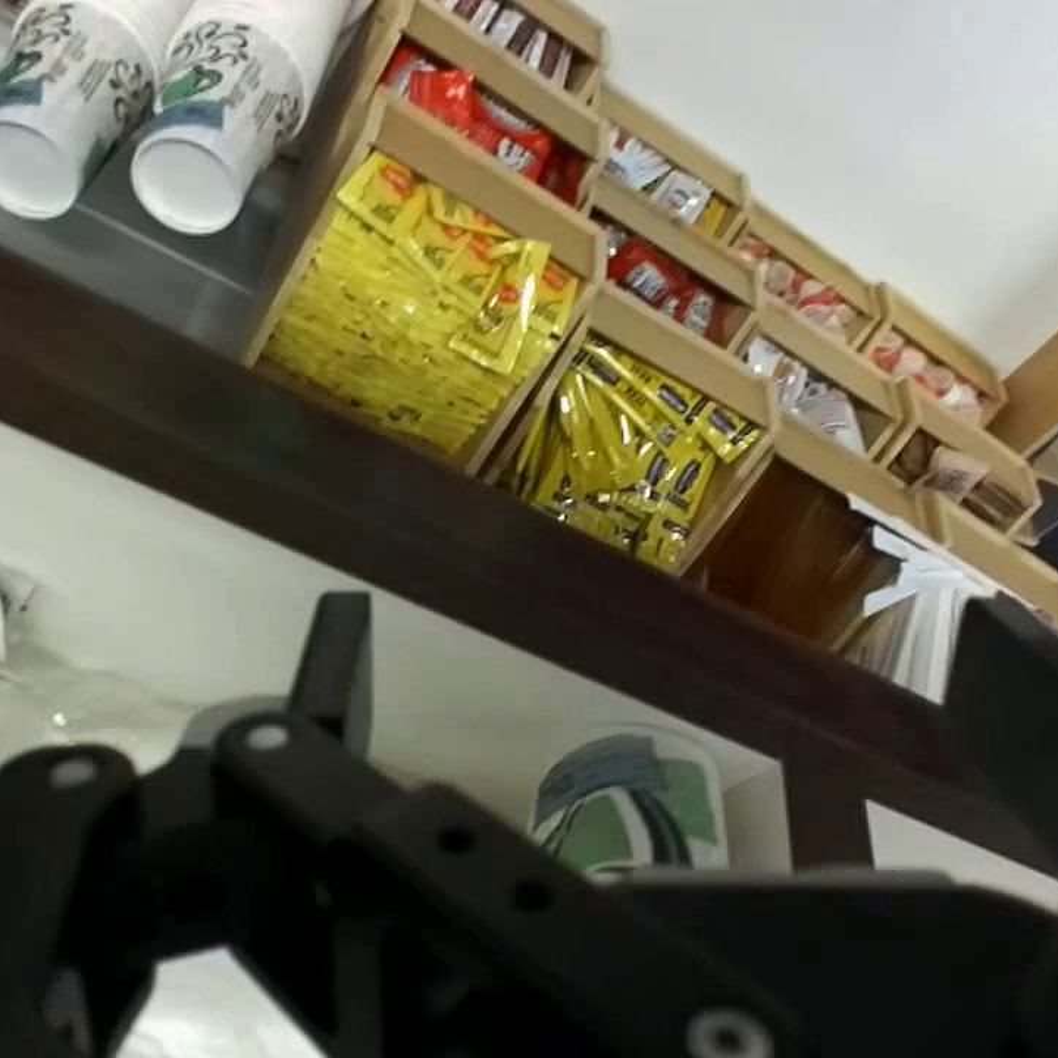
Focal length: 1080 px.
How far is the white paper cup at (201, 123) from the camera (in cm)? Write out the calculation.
True span ~ 6.6 cm
Opposite edges: (158, 108), (274, 149)
Apparent span = sqrt((274 - 158)**2 + (149 - 108)**2) = 123 px
Distance = focal length * true span / apparent span = 1080 * 6.6 / 123 = 58.0 cm
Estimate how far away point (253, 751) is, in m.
0.11
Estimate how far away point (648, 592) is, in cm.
36.8
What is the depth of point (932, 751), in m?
0.41
